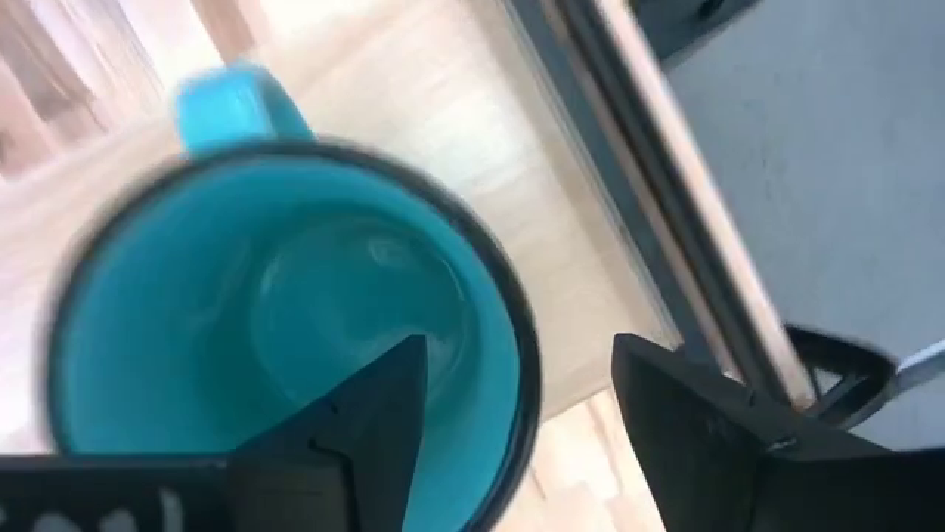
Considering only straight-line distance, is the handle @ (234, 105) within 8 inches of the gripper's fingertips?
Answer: yes
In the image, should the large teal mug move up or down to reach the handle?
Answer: up
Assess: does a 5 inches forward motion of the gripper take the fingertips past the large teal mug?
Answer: yes
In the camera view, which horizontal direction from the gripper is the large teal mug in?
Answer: left
